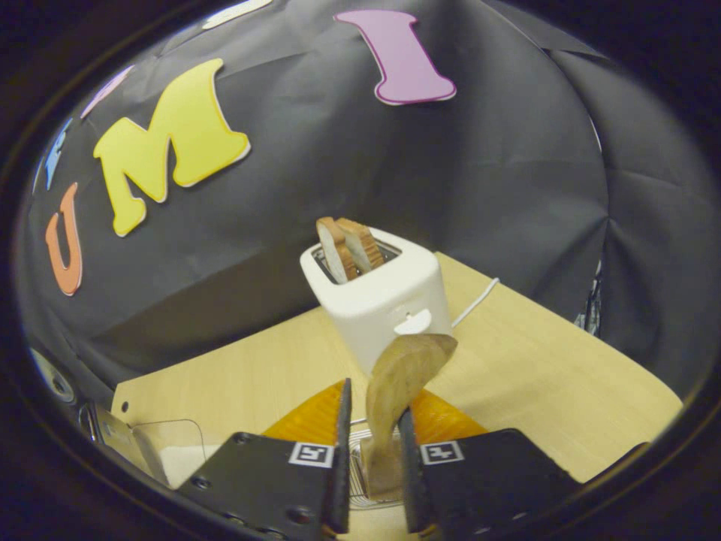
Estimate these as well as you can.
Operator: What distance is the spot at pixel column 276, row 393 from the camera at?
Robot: In this image, the depth of the spot at pixel column 276, row 393 is roughly 308 mm.
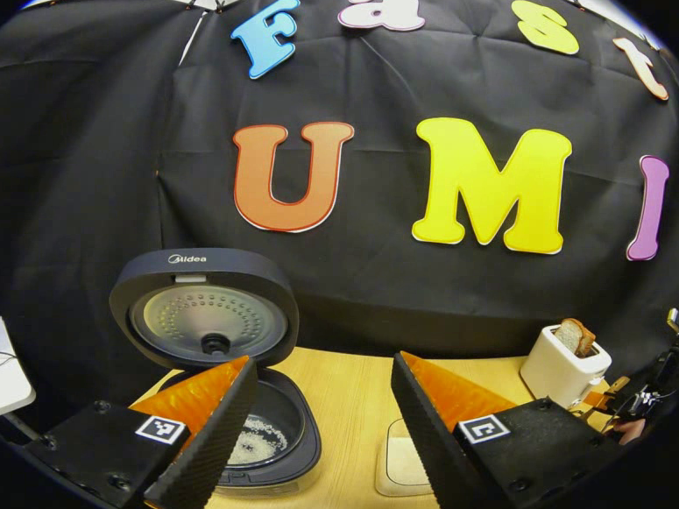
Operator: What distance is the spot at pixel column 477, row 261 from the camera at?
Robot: In this image, the depth of the spot at pixel column 477, row 261 is roughly 587 mm.
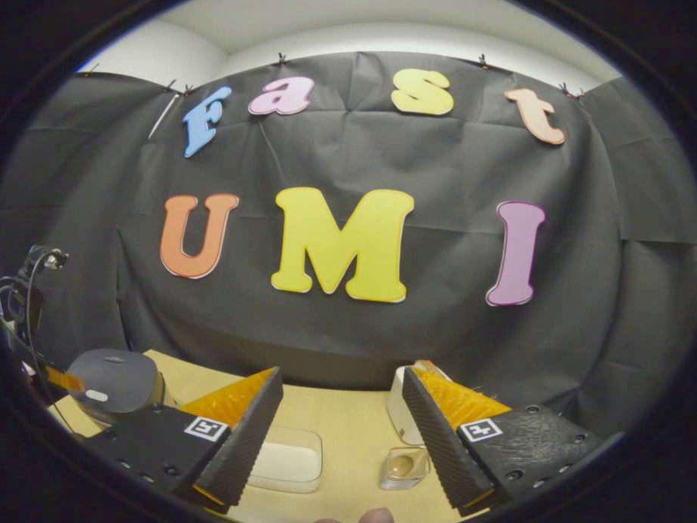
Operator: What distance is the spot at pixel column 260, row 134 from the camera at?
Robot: In this image, the depth of the spot at pixel column 260, row 134 is roughly 657 mm.
